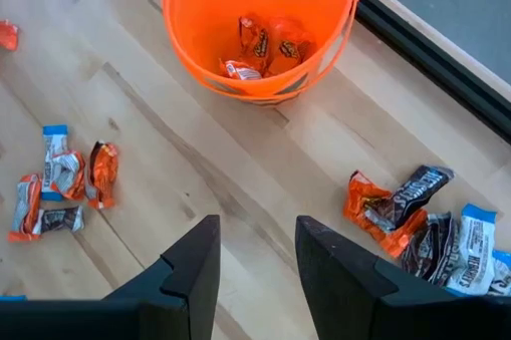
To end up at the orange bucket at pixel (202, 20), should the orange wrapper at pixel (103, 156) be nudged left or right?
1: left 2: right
2: right
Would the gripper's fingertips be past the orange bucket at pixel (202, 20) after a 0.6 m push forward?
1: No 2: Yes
2: Yes
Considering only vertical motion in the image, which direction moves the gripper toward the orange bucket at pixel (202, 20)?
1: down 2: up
2: up
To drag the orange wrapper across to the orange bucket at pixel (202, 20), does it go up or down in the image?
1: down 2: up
2: up
